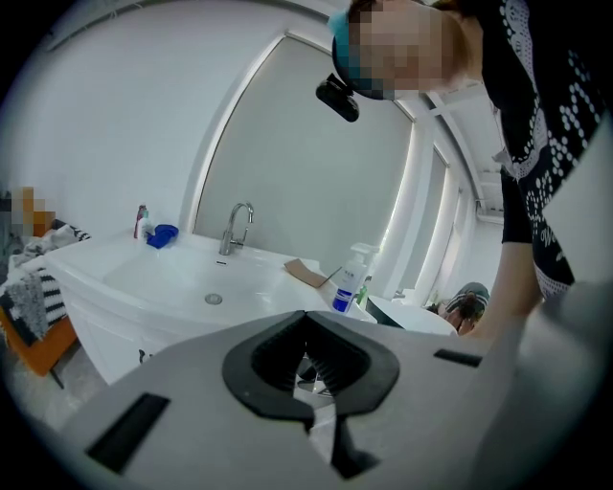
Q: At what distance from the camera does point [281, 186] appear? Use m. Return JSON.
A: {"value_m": 0.861}
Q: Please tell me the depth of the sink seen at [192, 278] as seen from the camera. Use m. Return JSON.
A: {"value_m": 0.406}
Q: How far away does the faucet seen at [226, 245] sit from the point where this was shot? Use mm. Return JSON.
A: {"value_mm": 592}
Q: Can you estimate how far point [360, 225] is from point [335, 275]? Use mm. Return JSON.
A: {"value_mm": 482}
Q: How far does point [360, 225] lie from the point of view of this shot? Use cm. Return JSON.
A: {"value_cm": 117.6}
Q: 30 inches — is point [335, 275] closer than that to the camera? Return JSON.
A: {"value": false}
